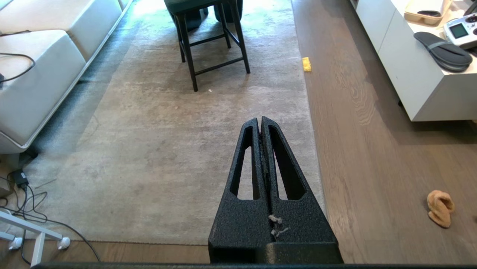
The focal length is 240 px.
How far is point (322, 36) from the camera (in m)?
1.95
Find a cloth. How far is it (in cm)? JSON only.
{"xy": [441, 203], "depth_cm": 100.8}
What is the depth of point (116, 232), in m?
1.13
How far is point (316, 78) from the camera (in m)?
1.64
